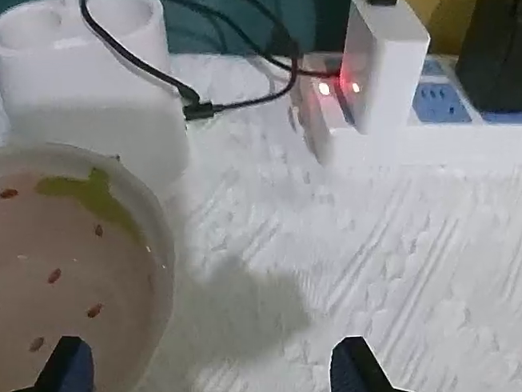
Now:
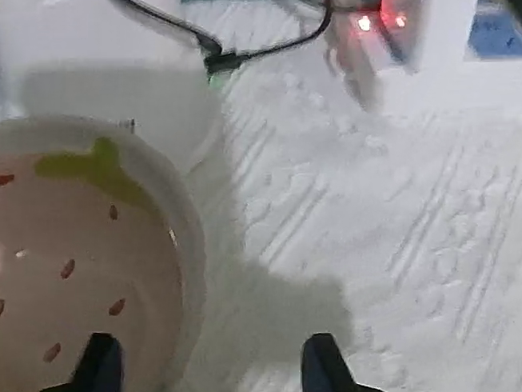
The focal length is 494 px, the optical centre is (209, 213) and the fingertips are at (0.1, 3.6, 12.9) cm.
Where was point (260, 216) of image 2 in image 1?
[220, 244]
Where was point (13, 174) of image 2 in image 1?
[16, 189]
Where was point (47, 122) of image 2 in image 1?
[47, 148]
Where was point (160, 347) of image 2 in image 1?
[131, 347]
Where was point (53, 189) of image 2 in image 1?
[48, 205]
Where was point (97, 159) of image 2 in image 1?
[90, 183]
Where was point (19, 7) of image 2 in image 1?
[30, 46]
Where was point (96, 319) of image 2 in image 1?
[75, 320]
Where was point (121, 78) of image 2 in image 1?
[113, 116]
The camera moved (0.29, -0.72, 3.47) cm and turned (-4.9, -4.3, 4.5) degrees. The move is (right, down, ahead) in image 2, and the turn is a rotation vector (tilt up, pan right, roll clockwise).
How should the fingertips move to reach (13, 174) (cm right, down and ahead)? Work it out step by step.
Same point in image 1: (16, 189)
Lens distortion: large, but it has little effect on this depth
With the camera's turn undone = (16, 189) rotated by (4.9, 4.3, -4.5) degrees = (54, 161)
Parallax in x = 54 - 13 = 41 px
Pixels from centre = 54 - 209 = -155 px
Depth = (focal length * move right - pixels from centre * move ahead) / parallax = (494 * 0.29 - (-155) * 3.47) / 41 = (143.26 - (-537.85)) / 41 = 681.11 / 41 = 16.6 cm
Right of the camera: about -7.0 cm
Down from the camera: about -1.4 cm
Offset = (right, down, depth) - fingertips = (-7.0, -1.4, 16.6) - (0.1, 3.6, 12.9) = (-7.1, -5.0, 3.7) cm
Would the fingertips close on that exact spot? no
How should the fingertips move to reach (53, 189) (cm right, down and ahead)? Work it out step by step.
Same point in image 1: (48, 205)
Lens distortion: small
With the camera's turn undone = (48, 205) rotated by (4.9, 4.3, -4.5) degrees = (86, 174)
Parallax in x = 86 - 53 = 33 px
Pixels from centre = 86 - 209 = -123 px
Depth = (focal length * move right - pixels from centre * move ahead) / parallax = (494 * 0.29 - (-123) * 3.47) / 33 = (143.26 - (-426.81)) / 33 = 570.07 / 33 = 17.3 cm
Right of the camera: about -5.7 cm
Down from the camera: about -0.9 cm
Offset = (right, down, depth) - fingertips = (-5.7, -0.9, 17.3) - (0.1, 3.6, 12.9) = (-5.8, -4.5, 4.4) cm
Would the fingertips close on that exact spot? no
